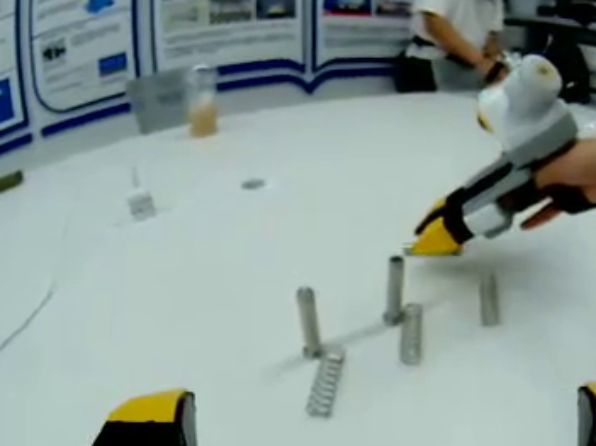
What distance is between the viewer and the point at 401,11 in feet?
7.510

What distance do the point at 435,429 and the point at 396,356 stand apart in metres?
0.066

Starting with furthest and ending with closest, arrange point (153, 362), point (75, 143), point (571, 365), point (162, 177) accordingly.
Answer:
point (75, 143), point (162, 177), point (153, 362), point (571, 365)

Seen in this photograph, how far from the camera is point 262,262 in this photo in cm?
36.7

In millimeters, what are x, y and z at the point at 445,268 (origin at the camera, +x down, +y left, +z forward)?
(45, -141, 323)

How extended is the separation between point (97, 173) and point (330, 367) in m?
0.690

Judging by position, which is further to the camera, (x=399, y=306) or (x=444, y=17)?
(x=444, y=17)

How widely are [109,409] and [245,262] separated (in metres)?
0.202

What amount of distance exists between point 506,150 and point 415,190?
0.246 m

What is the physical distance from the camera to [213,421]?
208mm

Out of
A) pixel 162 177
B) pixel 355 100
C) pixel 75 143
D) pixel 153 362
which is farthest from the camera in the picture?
pixel 75 143

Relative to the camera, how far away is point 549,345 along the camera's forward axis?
21.6 cm

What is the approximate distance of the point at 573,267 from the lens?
0.954ft

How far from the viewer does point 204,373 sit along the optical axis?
245 mm

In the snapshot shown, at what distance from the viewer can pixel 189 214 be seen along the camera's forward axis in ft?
1.567

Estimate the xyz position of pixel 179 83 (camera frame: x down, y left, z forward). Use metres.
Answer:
(-0.687, 0.631, 1.669)

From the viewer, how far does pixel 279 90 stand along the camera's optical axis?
226.8 cm

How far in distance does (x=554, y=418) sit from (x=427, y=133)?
2.252ft

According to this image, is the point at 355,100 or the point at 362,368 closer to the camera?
the point at 362,368

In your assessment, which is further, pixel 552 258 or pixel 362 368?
pixel 552 258

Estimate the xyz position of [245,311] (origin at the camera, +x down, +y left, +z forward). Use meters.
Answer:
(0.075, 0.047, 0.302)

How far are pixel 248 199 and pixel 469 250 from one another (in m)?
0.299

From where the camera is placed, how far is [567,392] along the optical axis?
6.90 inches
